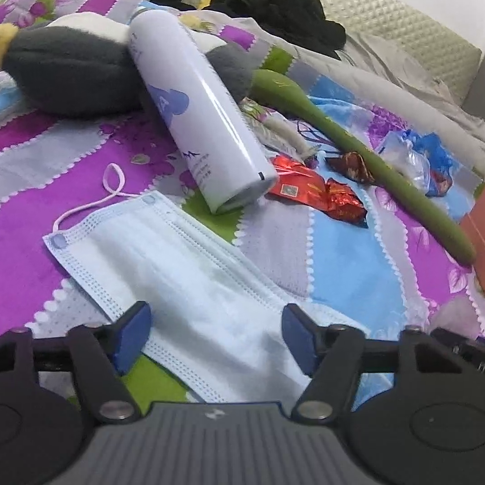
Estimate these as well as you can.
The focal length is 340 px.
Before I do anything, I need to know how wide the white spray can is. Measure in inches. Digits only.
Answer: 2.3
